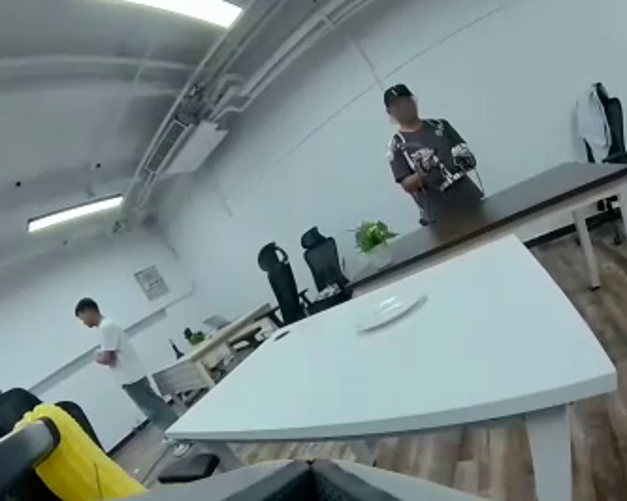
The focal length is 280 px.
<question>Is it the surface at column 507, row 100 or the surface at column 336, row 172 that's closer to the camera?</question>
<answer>the surface at column 507, row 100</answer>
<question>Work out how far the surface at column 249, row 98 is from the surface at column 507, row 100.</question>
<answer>8.6 ft</answer>
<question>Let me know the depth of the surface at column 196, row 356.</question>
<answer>6.6 ft</answer>
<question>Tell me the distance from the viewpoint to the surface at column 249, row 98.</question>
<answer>10.5 ft</answer>
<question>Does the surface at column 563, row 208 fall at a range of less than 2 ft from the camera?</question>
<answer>no</answer>
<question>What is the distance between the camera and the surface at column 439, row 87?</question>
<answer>8.5 ft</answer>
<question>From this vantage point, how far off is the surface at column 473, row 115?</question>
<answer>8.2 ft</answer>
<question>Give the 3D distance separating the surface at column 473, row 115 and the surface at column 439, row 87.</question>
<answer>1.4 ft</answer>
